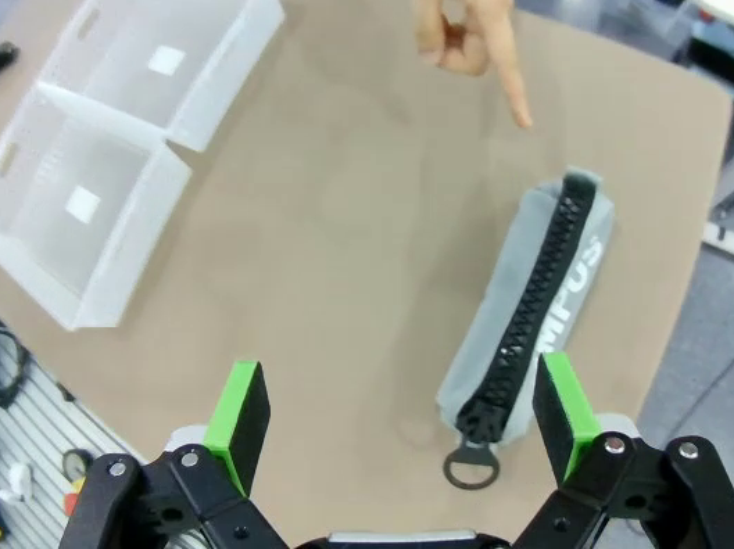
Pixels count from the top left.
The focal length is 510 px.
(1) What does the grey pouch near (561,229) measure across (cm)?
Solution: 7.7
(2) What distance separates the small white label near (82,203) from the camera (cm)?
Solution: 54.0
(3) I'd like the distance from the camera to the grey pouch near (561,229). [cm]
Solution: 34.2
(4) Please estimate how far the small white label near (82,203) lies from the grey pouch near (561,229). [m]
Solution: 0.538
